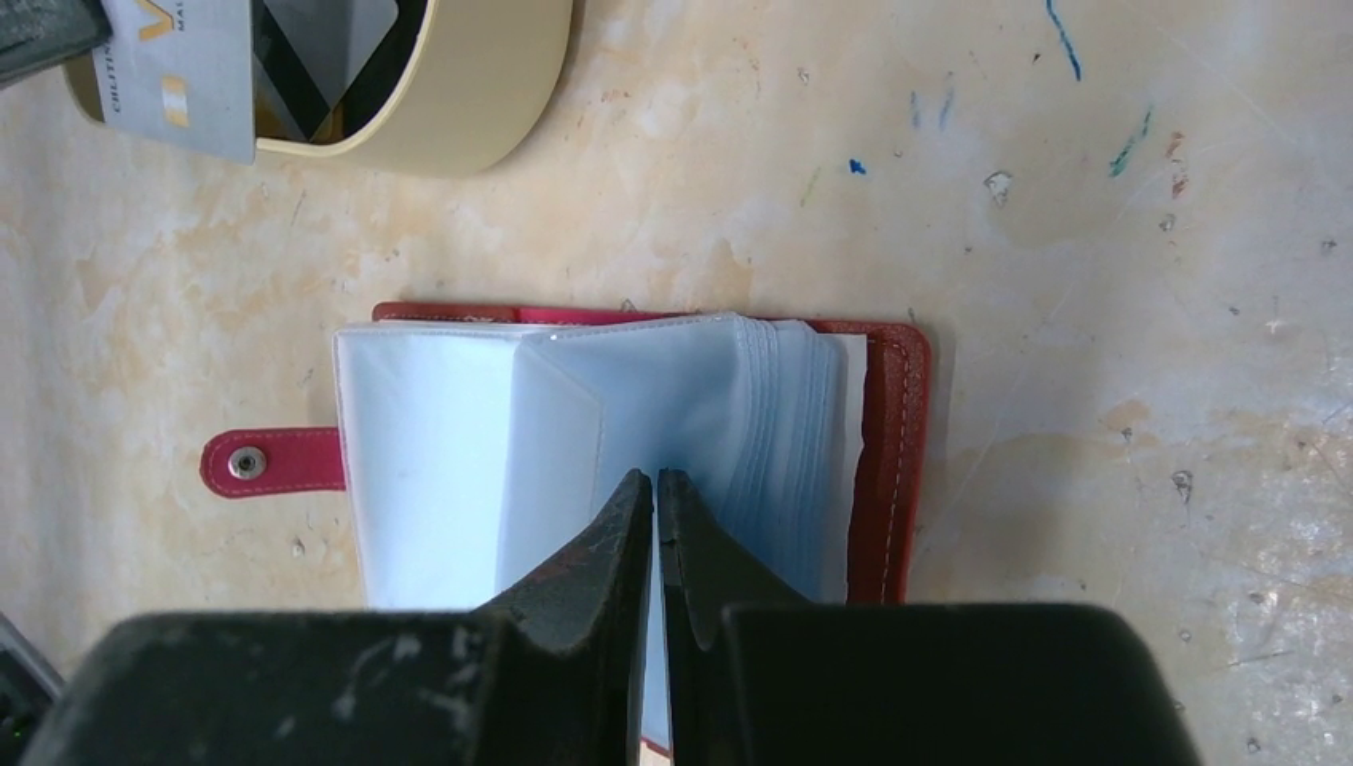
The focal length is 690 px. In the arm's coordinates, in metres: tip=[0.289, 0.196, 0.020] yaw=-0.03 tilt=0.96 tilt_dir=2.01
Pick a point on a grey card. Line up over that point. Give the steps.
Grey card: at (176, 56)
Where the gripper would land: (684, 475)
Offset right in the picture ~ -0.108 m
Offset up in the picture ~ 0.098 m
Picture right, in the arm's axes = (cos(yaw), sin(yaw)) = (cos(-0.03), sin(-0.03)) = (1.000, -0.030)
Picture up, in the arm's axes = (-sin(yaw), cos(yaw)) = (0.030, 1.000)
Move = offset right * picture right + offset up * picture up = -0.108 * (1.000, -0.030) + 0.098 * (0.030, 1.000) = (-0.105, 0.101) m
Goal = tip + move = (0.289, 0.196) + (-0.105, 0.101) = (0.184, 0.297) m
Length of the move = sqrt((-0.105)**2 + 0.101**2) = 0.146 m
Lined up before moving (within 0.02 m)? 0.146 >= 0.02, so no
